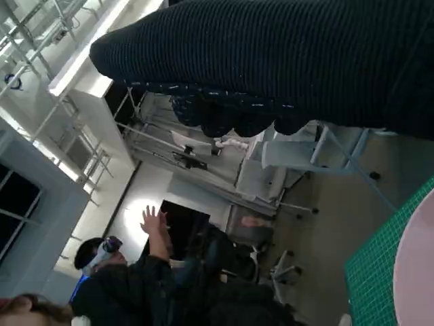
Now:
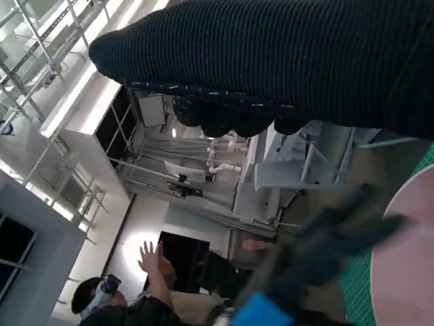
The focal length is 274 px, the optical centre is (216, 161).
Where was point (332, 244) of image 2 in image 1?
moved
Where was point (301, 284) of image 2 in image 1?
moved
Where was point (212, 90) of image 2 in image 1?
on the gripper
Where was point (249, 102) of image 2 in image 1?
on the gripper
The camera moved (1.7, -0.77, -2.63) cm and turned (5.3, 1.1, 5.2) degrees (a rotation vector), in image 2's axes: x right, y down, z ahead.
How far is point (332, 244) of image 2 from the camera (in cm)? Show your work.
Same point in image 1: it moved, so can't triangulate
Estimated depth ≈ 20.0 cm
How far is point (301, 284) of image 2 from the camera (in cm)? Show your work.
Same point in image 1: it moved, so can't triangulate
Estimated depth ≈ 20.0 cm
